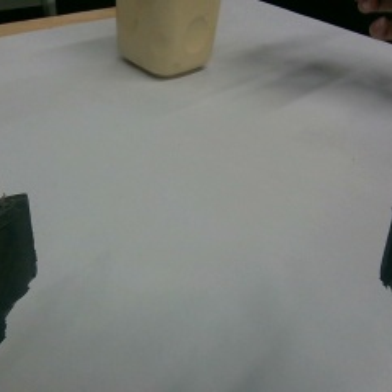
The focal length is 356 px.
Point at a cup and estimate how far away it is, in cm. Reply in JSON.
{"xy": [167, 33], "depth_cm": 32.3}
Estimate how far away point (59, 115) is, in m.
0.288
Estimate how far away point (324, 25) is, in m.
0.563
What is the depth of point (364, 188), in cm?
25.9
